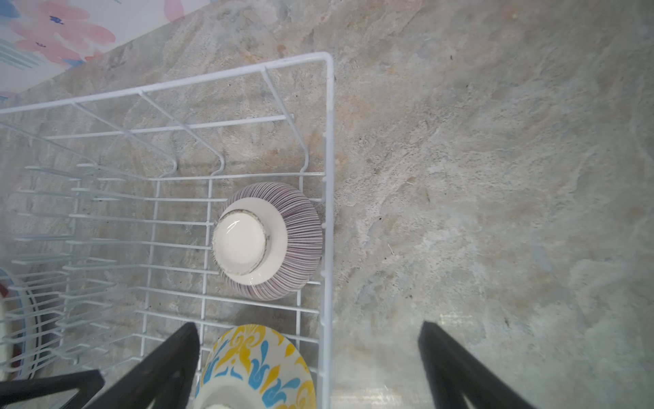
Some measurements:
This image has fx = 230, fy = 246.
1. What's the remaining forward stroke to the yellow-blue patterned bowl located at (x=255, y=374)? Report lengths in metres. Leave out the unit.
0.049
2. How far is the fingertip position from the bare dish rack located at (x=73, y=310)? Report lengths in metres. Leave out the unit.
0.440
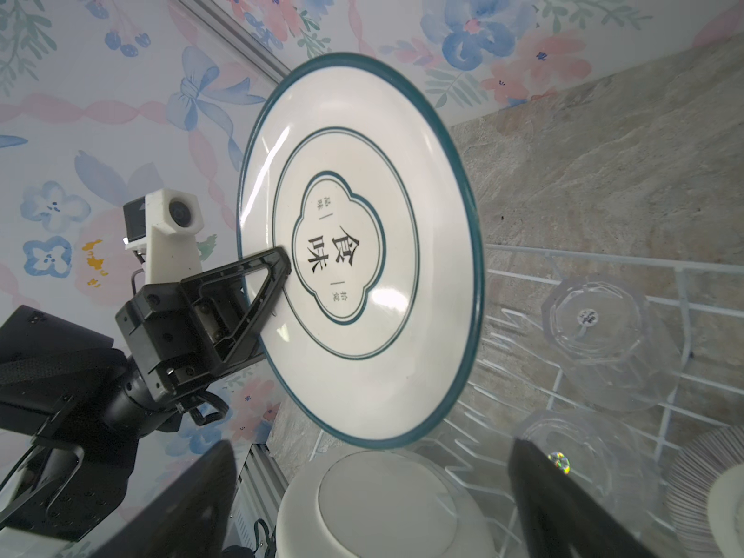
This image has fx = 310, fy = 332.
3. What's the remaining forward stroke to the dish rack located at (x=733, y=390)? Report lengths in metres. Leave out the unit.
0.101
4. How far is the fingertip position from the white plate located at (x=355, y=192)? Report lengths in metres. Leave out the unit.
0.106
